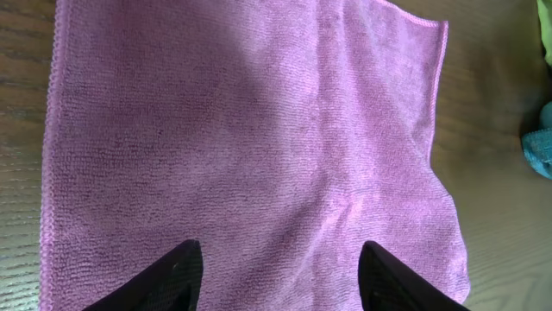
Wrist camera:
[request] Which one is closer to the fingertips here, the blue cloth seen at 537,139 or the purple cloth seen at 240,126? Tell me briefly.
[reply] closer: the purple cloth
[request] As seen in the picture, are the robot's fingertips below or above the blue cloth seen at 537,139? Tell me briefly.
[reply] In the picture, the robot's fingertips are below the blue cloth seen at 537,139.
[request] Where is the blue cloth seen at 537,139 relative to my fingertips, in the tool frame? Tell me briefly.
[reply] Move 32.7 cm right, 6.3 cm down and 25.3 cm forward.
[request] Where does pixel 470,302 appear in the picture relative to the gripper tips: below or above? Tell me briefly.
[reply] In the picture, pixel 470,302 is below the gripper tips.
